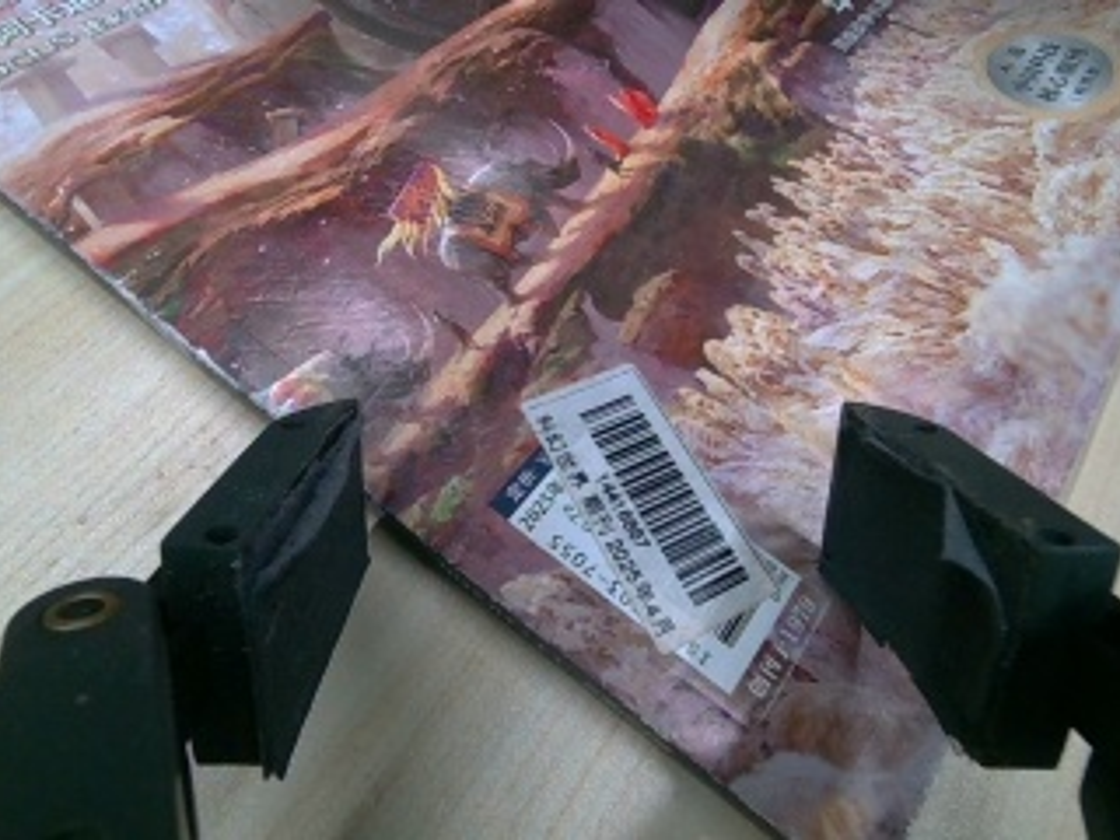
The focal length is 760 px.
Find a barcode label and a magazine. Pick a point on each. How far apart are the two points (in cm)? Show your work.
Barcode label: at (691, 575), depth ≈ 10.9 cm
Magazine: at (600, 229), depth ≈ 13.3 cm
Offset in the image plane ≈ 5.7 cm
Depth offset = 13.3 − 10.9 = 2.4 cm
Total distance = √(offset in the image plane² + depth offset²) = √(5.7² + 2.4²) = 6.2 cm
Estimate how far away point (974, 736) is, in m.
0.069
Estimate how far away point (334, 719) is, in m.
0.096
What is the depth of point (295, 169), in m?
0.133
